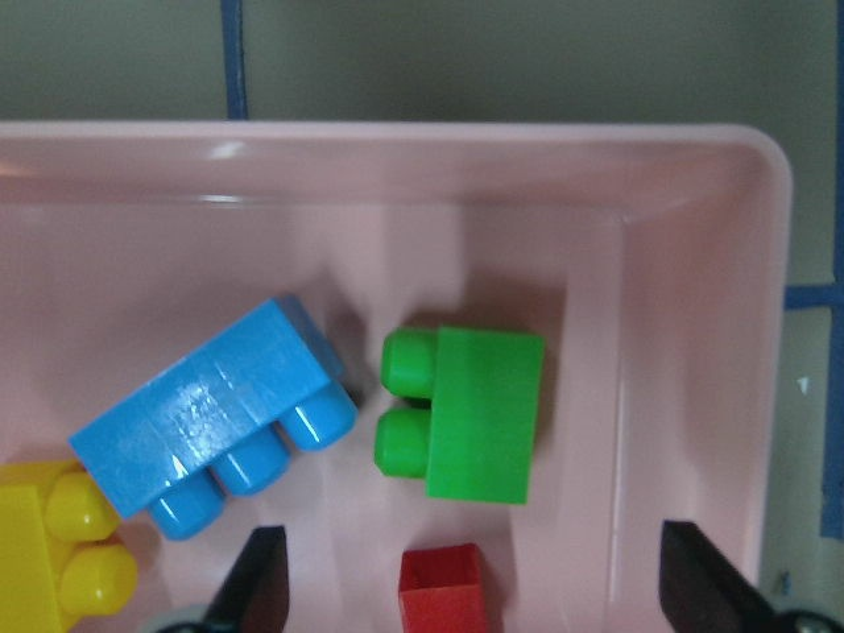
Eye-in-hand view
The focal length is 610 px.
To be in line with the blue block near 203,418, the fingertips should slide 9.2 cm left.
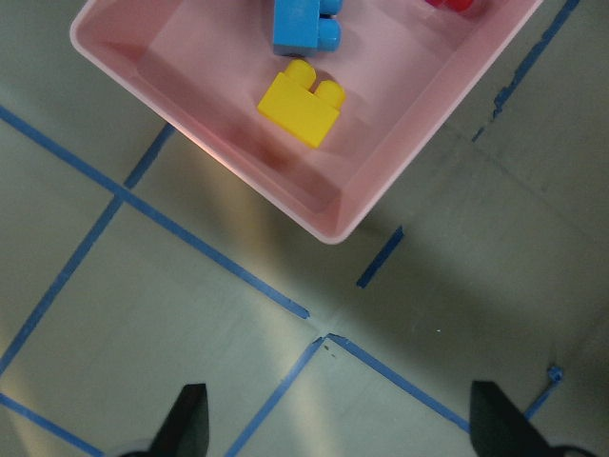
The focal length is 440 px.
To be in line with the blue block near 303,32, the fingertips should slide 1.6 cm left.
